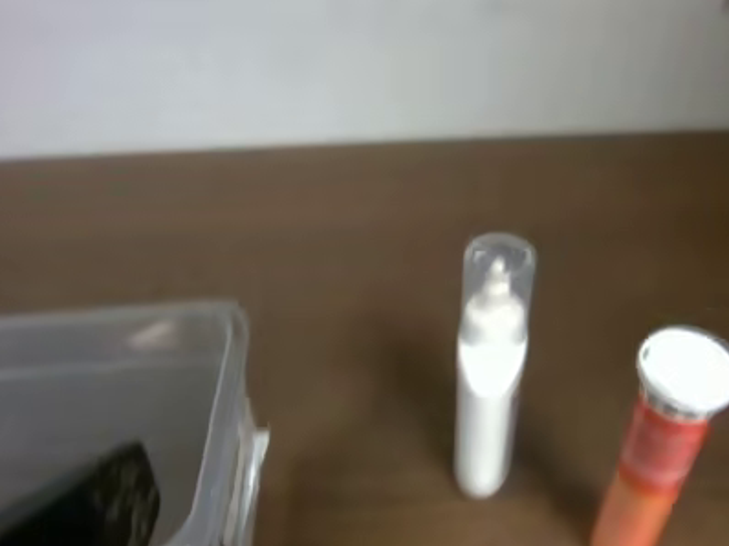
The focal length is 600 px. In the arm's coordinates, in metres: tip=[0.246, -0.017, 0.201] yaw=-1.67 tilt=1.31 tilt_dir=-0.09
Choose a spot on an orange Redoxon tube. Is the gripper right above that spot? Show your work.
Orange Redoxon tube: at (689, 365)
Going straight down, the gripper lands: below the image
Gap right in the image ≈ 0.085 m
Gap up in the image ≈ 0.083 m
Image right, in the arm's axes = (cos(yaw), sin(yaw)) = (cos(-1.67), sin(-1.67)) = (-0.099, -0.995)
Image up, in the arm's axes = (-sin(yaw), cos(yaw)) = (0.995, -0.099)
Move = gap right · image right + gap up · image up = 0.085 · (-0.099, -0.995) + 0.083 · (0.995, -0.099) = (0.074, -0.093) m
New position = tip + move = (0.246, -0.017) + (0.074, -0.093) = (0.320, -0.110) m
Length of the move = √(0.074² + (-0.093)²) = 0.119 m
Lined up (within 0.02 m)? 0.119 ≥ 0.02, so no
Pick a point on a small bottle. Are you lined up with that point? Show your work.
Small bottle: at (499, 257)
Going straight down, the gripper lands: below the image
Gap right in the image ≈ 0.024 m
Gap up in the image ≈ 0.143 m
Image right, in the arm's axes = (cos(yaw), sin(yaw)) = (cos(-1.67), sin(-1.67)) = (-0.099, -0.995)
Image up, in the arm's axes = (-sin(yaw), cos(yaw)) = (0.995, -0.099)
Move = gap right · image right + gap up · image up = 0.024 · (-0.099, -0.995) + 0.143 · (0.995, -0.099) = (0.140, -0.038) m
New position = tip + move = (0.246, -0.017) + (0.140, -0.038) = (0.386, -0.055) m
Length of the move = √(0.140² + (-0.038)²) = 0.145 m
Lined up (within 0.02 m)? 0.145 ≥ 0.02, so no
